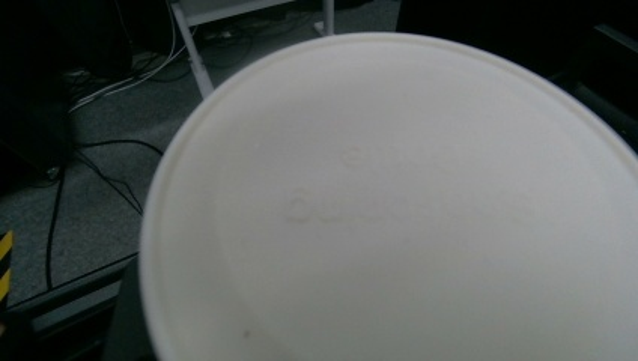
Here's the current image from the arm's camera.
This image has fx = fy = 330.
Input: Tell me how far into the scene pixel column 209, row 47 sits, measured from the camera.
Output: Its depth is about 6.6 ft.
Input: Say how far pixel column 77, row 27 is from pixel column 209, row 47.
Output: About 2.2 ft apart.
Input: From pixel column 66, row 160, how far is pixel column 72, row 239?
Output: approx 1.3 ft
